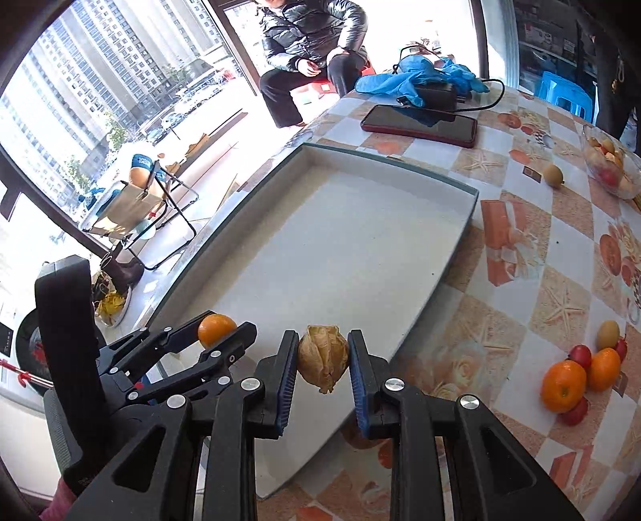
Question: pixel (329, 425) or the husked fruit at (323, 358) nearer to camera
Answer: The husked fruit at (323, 358) is closer to the camera.

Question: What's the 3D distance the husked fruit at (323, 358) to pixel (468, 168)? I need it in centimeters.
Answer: 25 centimeters

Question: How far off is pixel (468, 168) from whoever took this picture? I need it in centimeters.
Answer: About 22 centimeters from the camera.

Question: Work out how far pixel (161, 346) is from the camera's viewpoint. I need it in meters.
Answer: 0.15 meters or so.

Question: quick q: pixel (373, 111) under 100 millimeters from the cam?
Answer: no

